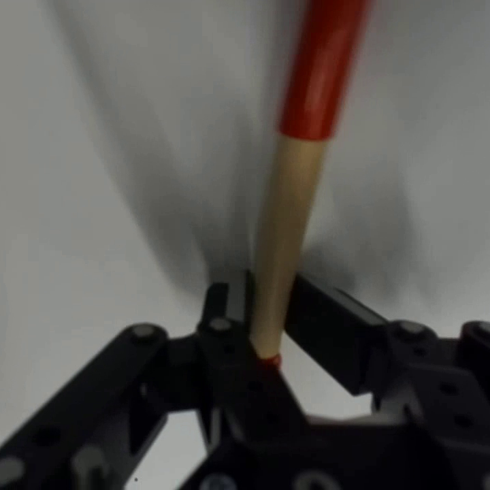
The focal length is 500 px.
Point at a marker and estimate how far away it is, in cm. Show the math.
Location: (290, 205)
Endpoints: (271, 170), (318, 182)
Apparent size = sqrt((318 - 271)^2 + (182 - 170)^2) = 49 px
Real size ≈ 1.3 cm
Distance = focal length * real size / apparent size = 500 * 1.3 / 49 = 13.3 cm
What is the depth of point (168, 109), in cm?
14.7
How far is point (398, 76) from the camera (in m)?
0.13
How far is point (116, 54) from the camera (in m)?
0.14
